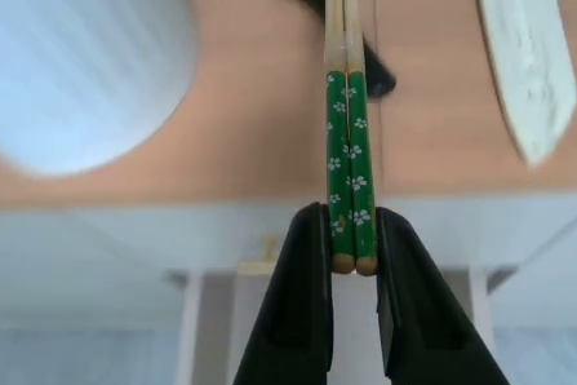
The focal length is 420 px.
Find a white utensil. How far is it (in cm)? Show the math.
Pixel: (527, 72)
Edge pixels: (496, 85), (572, 68)
Apparent size = √((572 − 496)² + (85 − 68)²) = 78 px
True size ≈ 5.1 cm
Distance from the camera = focal length × true size / apparent size = 420 × 5.1 / 78 = 27.5 cm
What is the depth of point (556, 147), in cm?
27.5
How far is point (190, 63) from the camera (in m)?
0.284
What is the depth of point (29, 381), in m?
1.016
